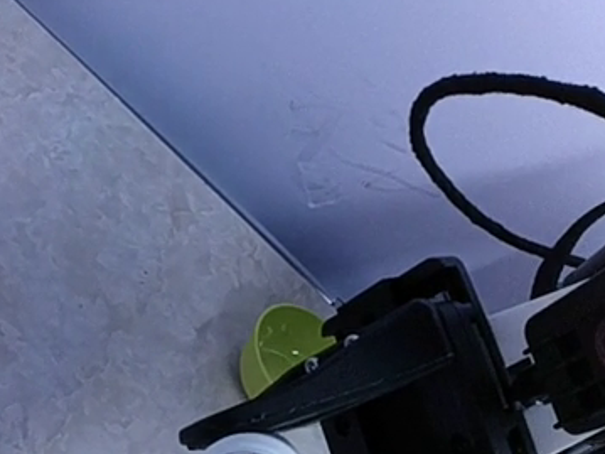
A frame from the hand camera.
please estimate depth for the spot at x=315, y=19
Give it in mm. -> 618
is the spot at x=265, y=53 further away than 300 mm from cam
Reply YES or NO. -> YES.
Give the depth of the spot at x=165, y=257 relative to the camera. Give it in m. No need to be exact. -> 0.53
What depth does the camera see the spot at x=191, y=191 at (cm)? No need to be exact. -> 61
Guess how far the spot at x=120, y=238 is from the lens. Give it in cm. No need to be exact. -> 50
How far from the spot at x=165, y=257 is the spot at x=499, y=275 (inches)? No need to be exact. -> 15
